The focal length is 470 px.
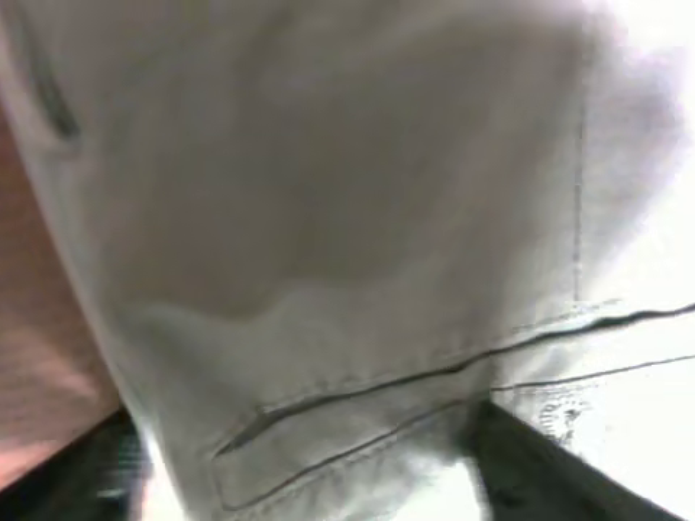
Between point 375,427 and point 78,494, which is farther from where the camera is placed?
point 375,427

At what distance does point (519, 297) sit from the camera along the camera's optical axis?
95 mm

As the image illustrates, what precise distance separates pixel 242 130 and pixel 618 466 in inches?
4.32

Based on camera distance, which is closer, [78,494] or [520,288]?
[78,494]

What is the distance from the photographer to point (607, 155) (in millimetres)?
88

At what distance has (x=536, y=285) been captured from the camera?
0.10m

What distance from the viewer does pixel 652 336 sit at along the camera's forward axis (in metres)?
0.10

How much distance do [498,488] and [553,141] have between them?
6.1cm

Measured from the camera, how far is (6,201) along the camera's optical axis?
2.91 inches

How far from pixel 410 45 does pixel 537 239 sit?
0.140 feet

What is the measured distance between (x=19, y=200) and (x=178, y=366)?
40 millimetres

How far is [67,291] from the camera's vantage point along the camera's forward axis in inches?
3.18

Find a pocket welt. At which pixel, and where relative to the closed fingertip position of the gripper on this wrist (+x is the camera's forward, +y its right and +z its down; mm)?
[340, 426], offset (3, 8, 1)

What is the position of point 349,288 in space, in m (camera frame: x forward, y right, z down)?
(0.089, 0.000, 0.005)

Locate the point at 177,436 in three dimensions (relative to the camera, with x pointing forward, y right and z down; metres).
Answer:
(0.093, -0.035, 0.036)

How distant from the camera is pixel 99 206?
77mm

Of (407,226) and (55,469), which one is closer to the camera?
(55,469)

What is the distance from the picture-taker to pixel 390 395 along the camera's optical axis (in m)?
0.10
